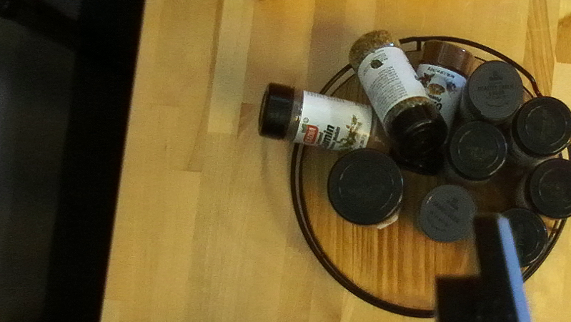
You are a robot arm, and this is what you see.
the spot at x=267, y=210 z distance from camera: 69 centimetres
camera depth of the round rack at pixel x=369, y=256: 66 centimetres
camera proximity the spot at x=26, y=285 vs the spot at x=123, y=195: The spot at x=123, y=195
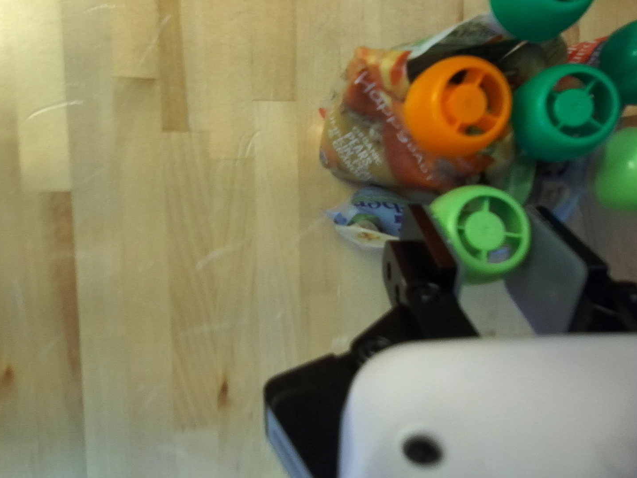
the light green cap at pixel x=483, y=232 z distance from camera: 15 centimetres
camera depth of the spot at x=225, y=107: 29 centimetres
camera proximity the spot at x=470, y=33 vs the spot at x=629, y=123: The spot at x=470, y=33
